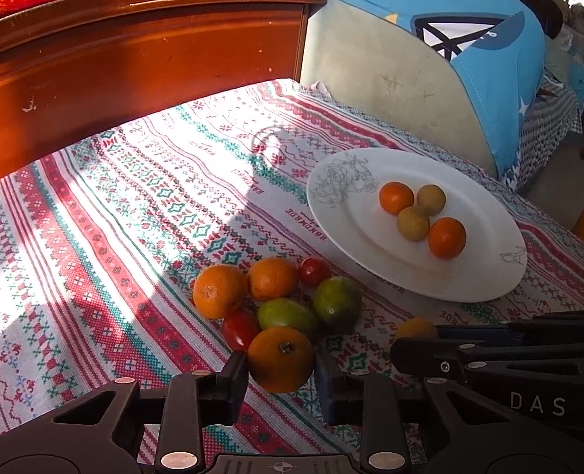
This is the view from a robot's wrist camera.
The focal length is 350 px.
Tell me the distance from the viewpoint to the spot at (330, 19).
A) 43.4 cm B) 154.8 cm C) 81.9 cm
A) 43.4 cm
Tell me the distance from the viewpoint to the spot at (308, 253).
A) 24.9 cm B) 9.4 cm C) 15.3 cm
A) 24.9 cm
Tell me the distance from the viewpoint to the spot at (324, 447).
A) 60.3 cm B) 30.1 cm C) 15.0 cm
C) 15.0 cm
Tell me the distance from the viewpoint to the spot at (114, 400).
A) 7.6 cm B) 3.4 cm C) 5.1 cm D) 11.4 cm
A) 7.6 cm
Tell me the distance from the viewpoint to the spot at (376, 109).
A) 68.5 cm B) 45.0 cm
B) 45.0 cm
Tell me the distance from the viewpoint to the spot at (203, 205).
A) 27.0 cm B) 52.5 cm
A) 27.0 cm
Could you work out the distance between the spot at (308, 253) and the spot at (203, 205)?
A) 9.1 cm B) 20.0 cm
A) 9.1 cm
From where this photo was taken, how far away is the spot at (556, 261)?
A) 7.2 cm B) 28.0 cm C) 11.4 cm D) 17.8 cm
B) 28.0 cm
